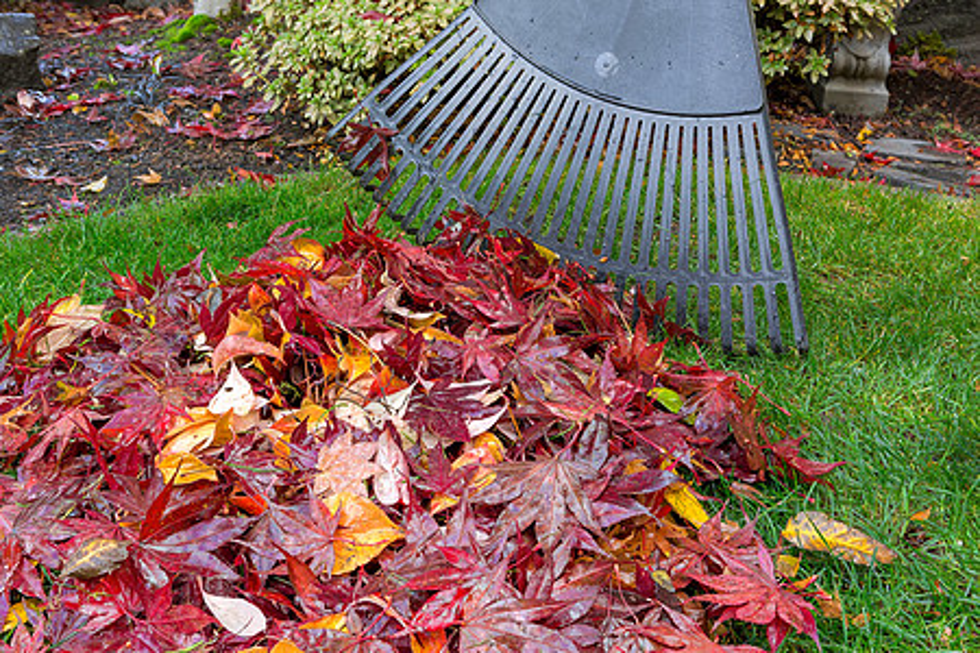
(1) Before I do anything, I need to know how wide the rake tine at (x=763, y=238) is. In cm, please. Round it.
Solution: About 1 cm across.
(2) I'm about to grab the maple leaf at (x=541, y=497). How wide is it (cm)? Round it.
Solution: Around 9 cm, I'd say.
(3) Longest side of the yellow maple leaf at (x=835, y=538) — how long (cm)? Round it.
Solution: That's around 9 cm.
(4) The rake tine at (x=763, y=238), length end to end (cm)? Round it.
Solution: Roughly 24 cm.
